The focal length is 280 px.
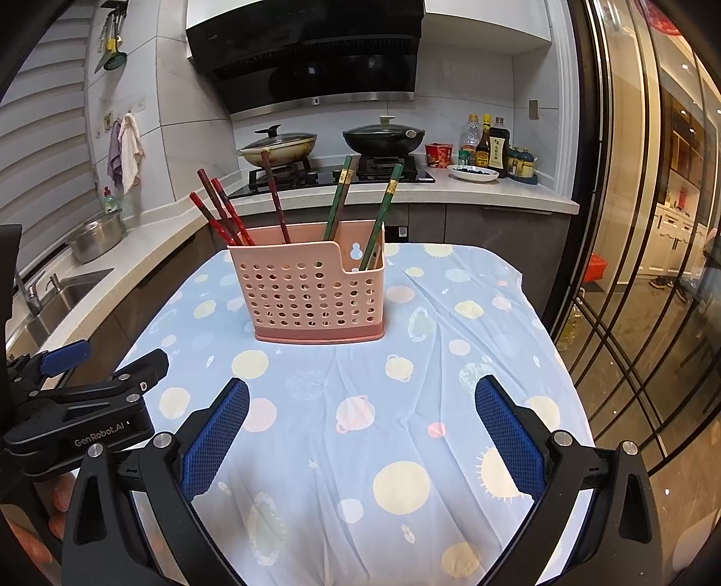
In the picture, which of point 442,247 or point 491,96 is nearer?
point 442,247

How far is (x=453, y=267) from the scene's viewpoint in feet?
1.69

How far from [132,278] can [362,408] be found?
1.992 feet

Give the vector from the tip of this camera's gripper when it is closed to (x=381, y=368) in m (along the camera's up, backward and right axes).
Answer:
(-0.043, -0.201, 0.022)

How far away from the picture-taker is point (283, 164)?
0.97 metres

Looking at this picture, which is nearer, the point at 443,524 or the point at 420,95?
the point at 443,524

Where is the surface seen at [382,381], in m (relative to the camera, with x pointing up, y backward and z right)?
(-0.091, -0.315, 0.023)

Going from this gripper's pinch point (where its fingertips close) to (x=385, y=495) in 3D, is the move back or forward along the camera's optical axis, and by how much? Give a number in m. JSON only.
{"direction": "forward", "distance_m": 0.077}

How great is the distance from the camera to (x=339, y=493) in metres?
0.21

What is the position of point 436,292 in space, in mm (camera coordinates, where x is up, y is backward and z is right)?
(17, -451, 123)

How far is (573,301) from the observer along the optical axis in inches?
34.87

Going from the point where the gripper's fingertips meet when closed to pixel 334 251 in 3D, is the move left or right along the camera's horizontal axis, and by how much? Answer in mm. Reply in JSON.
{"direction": "left", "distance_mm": 30}

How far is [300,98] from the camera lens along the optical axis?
100.4 cm

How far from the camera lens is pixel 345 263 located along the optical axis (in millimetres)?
369

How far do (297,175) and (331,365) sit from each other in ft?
3.10

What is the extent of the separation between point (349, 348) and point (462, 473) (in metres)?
0.21

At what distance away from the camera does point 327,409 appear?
0.935 feet

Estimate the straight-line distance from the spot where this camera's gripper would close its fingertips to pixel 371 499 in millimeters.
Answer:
157

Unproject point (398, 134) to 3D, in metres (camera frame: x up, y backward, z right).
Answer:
(0.574, -0.826, 0.123)

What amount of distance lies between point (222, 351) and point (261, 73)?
1.20 m

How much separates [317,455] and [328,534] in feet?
0.27

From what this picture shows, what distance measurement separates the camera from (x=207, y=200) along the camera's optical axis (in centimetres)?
94.3

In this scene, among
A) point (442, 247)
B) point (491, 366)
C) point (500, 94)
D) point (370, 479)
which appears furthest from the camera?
point (500, 94)

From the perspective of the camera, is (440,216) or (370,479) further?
(440,216)

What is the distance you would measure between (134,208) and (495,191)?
1.35m

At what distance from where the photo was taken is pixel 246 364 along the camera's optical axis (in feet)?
1.11

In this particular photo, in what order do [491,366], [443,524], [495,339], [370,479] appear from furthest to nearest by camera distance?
[495,339] → [491,366] → [370,479] → [443,524]
